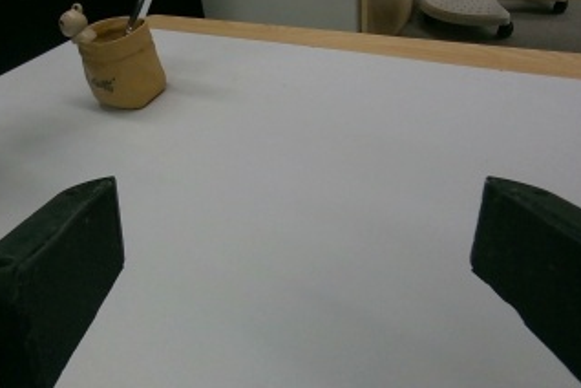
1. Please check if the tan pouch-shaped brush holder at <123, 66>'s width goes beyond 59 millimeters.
Yes.
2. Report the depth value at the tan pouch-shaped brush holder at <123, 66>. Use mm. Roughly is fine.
396 millimeters.
